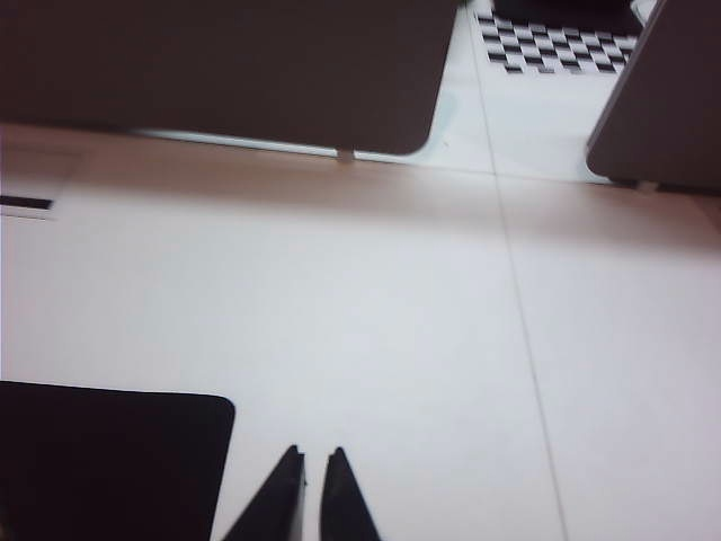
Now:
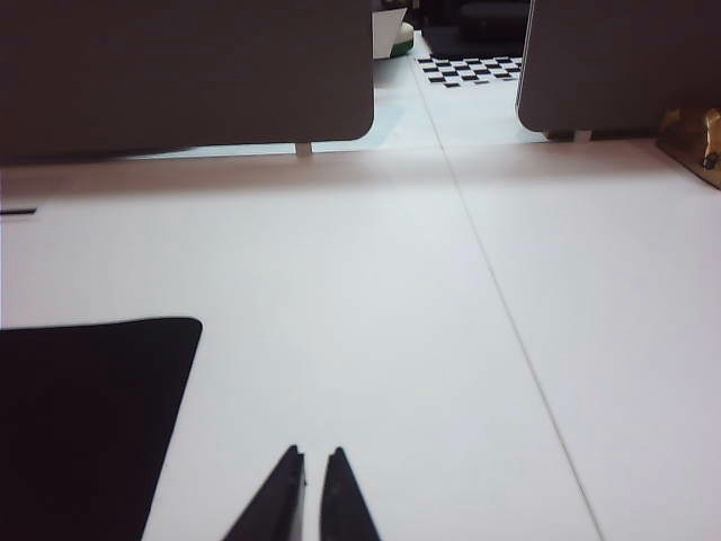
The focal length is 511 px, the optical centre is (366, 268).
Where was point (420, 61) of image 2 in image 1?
[481, 20]
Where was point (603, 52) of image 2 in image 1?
[699, 114]
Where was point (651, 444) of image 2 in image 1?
out of view
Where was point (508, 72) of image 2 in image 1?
[577, 59]
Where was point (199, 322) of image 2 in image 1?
[231, 403]
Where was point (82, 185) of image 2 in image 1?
[101, 169]
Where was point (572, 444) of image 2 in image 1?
out of view
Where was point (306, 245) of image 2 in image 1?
[344, 304]
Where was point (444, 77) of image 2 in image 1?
[505, 53]
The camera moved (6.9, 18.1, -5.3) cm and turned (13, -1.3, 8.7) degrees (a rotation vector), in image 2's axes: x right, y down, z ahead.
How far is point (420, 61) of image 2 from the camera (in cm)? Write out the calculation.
In image 1: (481, 20)
Lens distortion: small
Without the rotation = (481, 20) rotated by (-13, 1.3, -8.7) degrees = (456, 136)
Shift in y = 136 - 61 = 75 px
Pixels from centre = 136 - 268 = -132 px
Depth = (focal length × move down - pixels from centre × move ahead) / shift = (511 × 18.1 - (-132) × (-5.3)) / 75 = (9249.1 - 699.6) / 75 = 8549.5 / 75 = 114.0 cm
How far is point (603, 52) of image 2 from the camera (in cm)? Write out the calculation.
In image 1: (699, 114)
Lens distortion: small
Without the rotation = (699, 114) rotated by (-13, 1.3, -8.7) degrees = (680, 186)
Shift in y = 186 - 52 = 134 px
Pixels from centre = 186 - 268 = -82 px
Depth = (focal length × move down - pixels from centre × move ahead) / shift = (511 × 18.1 - (-82) × (-5.3)) / 134 = (9249.1 - 434.6) / 134 = 8814.5 / 134 = 65.8 cm
